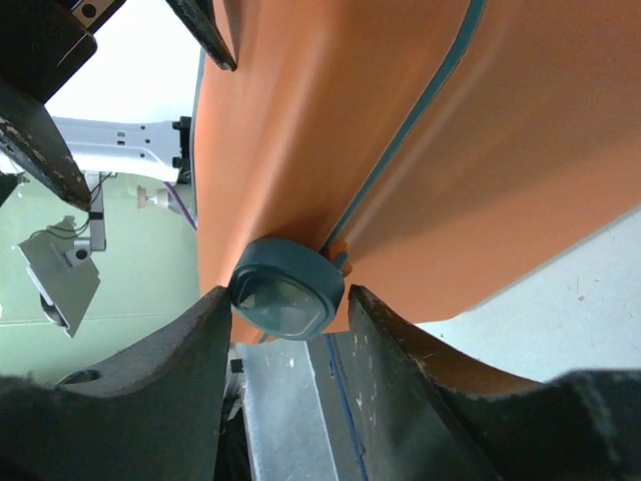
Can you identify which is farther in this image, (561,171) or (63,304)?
(63,304)

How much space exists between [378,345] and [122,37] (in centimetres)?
78.9

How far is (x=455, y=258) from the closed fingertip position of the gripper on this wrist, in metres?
0.072

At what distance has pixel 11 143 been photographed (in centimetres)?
13.6

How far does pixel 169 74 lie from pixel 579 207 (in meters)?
0.781

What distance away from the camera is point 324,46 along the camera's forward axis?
0.078 m

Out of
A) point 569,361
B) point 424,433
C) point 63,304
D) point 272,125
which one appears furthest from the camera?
point 63,304

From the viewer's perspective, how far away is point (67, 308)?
0.797 m

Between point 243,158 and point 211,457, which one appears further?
point 243,158

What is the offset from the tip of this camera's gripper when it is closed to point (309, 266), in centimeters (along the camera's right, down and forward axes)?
(0.7, -1.0, -2.2)

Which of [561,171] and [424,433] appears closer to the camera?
[424,433]

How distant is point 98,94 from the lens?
0.772 metres

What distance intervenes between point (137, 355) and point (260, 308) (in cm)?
5.8

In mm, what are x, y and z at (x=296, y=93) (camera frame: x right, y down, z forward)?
(-5, -30, 87)

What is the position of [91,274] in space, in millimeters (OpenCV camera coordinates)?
(-578, 85, 1046)

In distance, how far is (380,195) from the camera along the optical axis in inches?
4.72

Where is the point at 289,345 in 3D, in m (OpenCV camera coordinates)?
(-0.043, 0.142, 0.583)

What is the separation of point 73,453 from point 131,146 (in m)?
0.495

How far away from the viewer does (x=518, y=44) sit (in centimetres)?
8.5

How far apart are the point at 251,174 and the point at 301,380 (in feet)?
1.516

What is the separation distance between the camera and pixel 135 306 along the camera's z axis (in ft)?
5.135

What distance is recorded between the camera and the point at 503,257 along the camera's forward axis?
189mm

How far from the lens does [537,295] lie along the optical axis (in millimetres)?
219

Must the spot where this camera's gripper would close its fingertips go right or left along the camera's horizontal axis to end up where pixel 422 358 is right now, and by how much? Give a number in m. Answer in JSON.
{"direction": "right", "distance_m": 0.030}

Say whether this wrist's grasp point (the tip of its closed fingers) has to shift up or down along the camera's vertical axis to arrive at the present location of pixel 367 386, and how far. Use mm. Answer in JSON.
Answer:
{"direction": "down", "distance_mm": 20}

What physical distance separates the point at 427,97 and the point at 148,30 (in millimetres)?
764

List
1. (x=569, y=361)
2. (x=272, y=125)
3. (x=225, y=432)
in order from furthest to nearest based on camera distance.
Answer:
(x=225, y=432) > (x=569, y=361) > (x=272, y=125)
